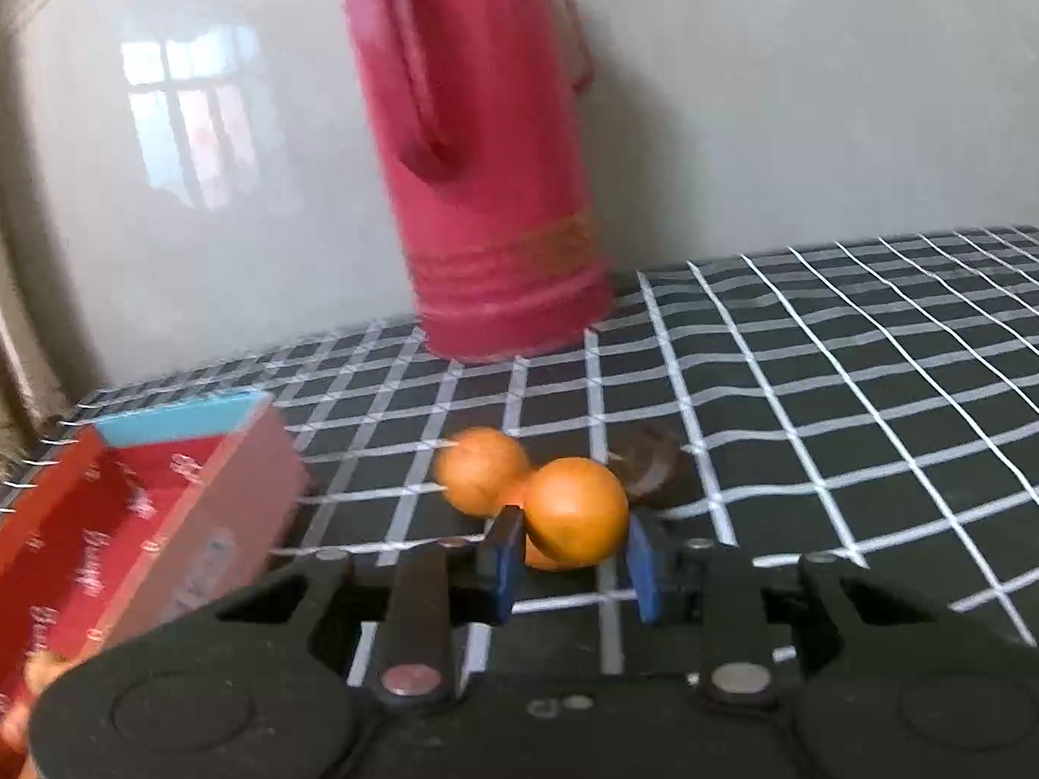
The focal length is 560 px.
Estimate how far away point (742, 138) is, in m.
0.437
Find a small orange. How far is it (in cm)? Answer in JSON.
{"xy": [480, 470], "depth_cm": 21.9}
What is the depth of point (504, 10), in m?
0.272
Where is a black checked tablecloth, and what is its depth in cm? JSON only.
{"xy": [892, 419], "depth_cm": 24.0}
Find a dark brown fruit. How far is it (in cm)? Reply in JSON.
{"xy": [653, 470], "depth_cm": 21.0}
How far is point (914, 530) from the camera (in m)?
0.181
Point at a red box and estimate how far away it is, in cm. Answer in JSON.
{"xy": [118, 545], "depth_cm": 23.8}
